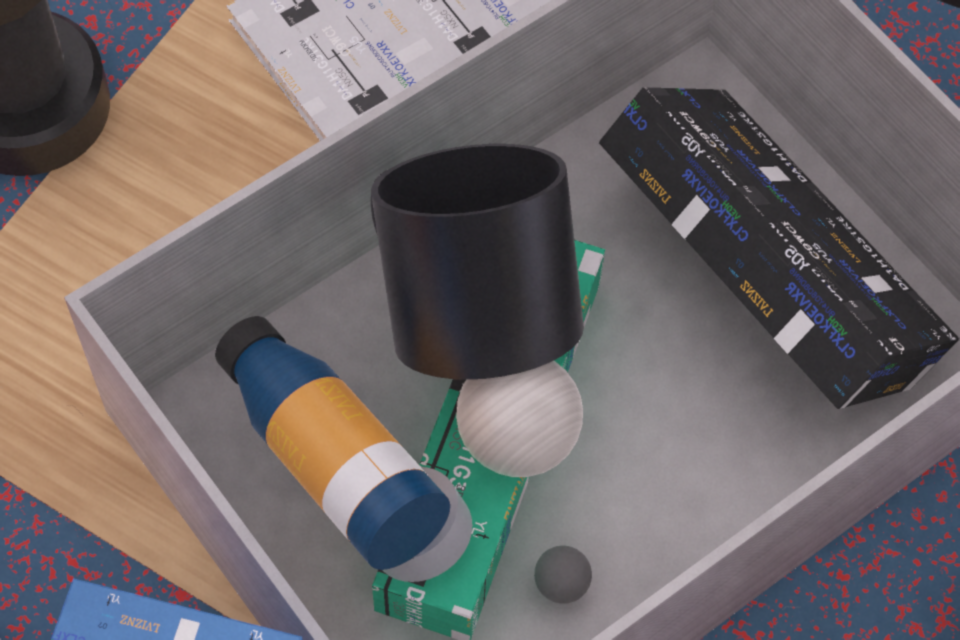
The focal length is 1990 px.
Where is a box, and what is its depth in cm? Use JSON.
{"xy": [778, 243], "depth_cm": 91.7}
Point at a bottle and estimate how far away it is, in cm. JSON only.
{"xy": [333, 445], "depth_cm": 84.6}
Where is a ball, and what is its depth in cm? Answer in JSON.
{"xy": [521, 420], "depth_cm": 86.4}
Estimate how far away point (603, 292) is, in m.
0.99
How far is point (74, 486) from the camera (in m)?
0.95
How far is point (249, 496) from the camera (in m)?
0.94
